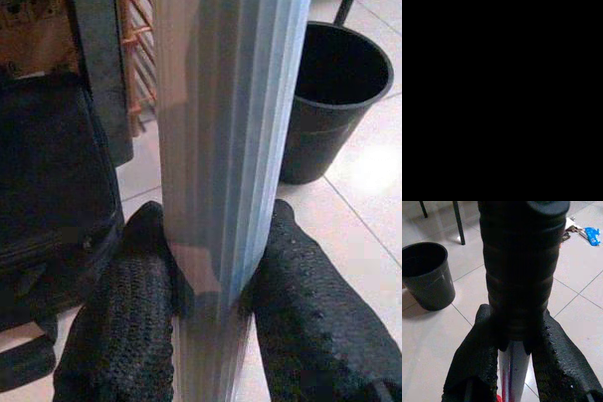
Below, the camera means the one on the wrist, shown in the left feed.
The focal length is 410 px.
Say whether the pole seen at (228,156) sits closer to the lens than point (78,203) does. Yes.
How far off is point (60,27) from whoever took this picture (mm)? About 783 mm.
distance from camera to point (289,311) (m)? About 0.067 m.
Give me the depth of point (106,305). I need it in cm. About 6.3 cm.
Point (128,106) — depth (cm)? About 87.5 cm.
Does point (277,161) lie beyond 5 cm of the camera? Yes.
